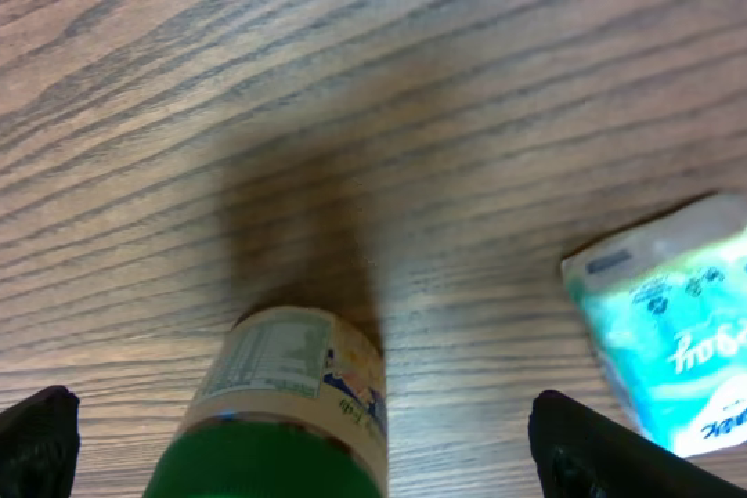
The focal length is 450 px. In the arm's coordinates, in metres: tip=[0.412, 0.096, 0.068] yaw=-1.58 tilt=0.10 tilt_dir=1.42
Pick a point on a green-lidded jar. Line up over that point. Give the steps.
Green-lidded jar: pixel (281, 437)
Spot straight below the gripper: (338, 261)
Error right in the picture ≈ -0.009 m
Error up in the picture ≈ -0.018 m
Picture right, in the arm's axes = (cos(yaw), sin(yaw)) = (cos(-1.58), sin(-1.58)) = (-0.009, -1.000)
Picture up, in the arm's axes = (-sin(yaw), cos(yaw)) = (1.000, -0.009)
Move = error right × picture right + error up × picture up = -0.009 × (-0.009, -1.000) + (-0.018) × (1.000, -0.009) = (-0.018, 0.009) m
Target = tip + move = (0.412, 0.096) + (-0.018, 0.009) = (0.394, 0.105) m
Distance to move = √((-0.018)² + 0.009²) = 0.02012 m
Lined up already (within 0.02 m)? 0.02012 ≥ 0.02, so no
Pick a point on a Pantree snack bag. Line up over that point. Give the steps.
Pantree snack bag: pixel (666, 282)
Spot straight below the gripper: (338, 261)
Error right in the picture ≈ 0.095 m
Error up in the picture ≈ 0.010 m, after correcting for the viewing angle (in raw pixels, the point is below the landing spot)
Picture right, in the arm's axes = (cos(yaw), sin(yaw)) = (cos(-1.58), sin(-1.58)) = (-0.009, -1.000)
Picture up, in the arm's axes = (-sin(yaw), cos(yaw)) = (1.000, -0.009)
Move = error right × picture right + error up × picture up = 0.095 × (-0.009, -1.000) + 0.010 × (1.000, -0.009) = (0.009, -0.095) m
Target = tip + move = (0.412, 0.096) + (0.009, -0.095) = (0.421, 0.001) m
Distance to move = √(0.009² + (-0.095)²) = 0.095 m
Lined up already (within 0.02 m)? 0.095 ≥ 0.02, so no
